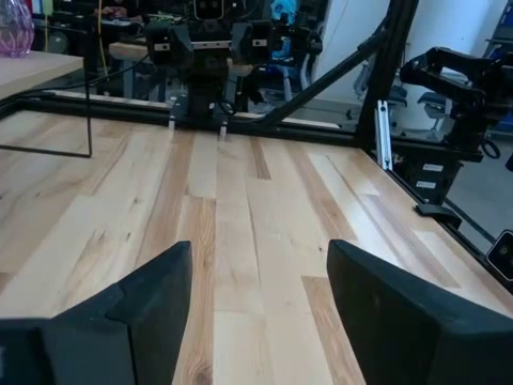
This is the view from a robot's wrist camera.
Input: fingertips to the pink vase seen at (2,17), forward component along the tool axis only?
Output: I'd say 327 mm.
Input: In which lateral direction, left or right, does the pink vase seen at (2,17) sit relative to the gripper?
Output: Left!
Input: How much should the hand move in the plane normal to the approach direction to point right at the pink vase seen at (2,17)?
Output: It's 266 mm left and 112 mm up in the gripper's frame.
